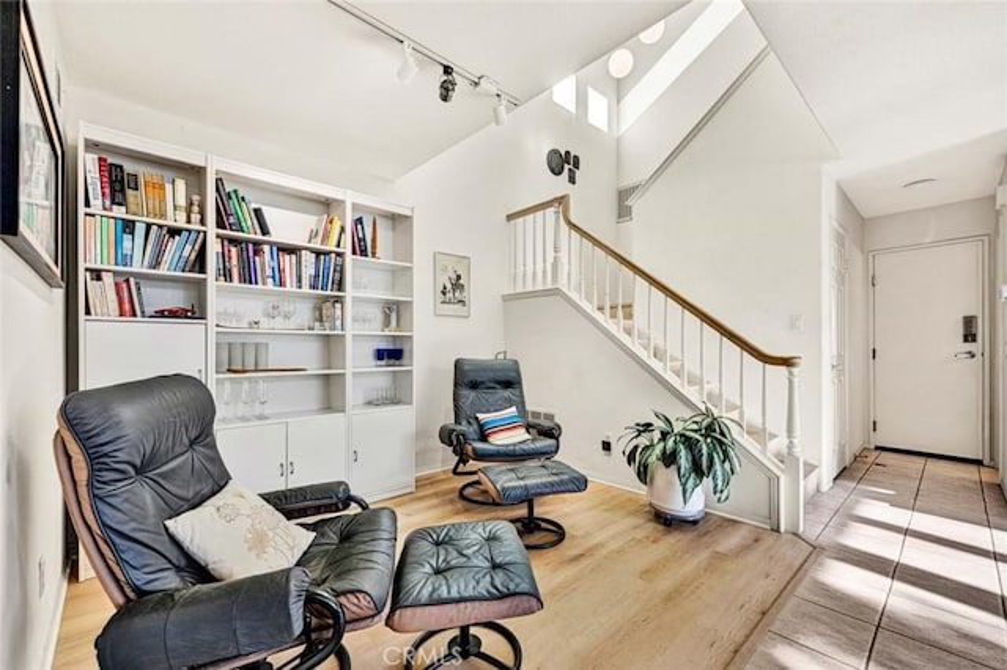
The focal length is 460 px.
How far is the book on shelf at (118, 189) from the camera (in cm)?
242.2
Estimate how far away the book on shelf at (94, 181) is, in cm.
232.8
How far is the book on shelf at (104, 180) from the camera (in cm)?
237.9
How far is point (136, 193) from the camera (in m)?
2.471
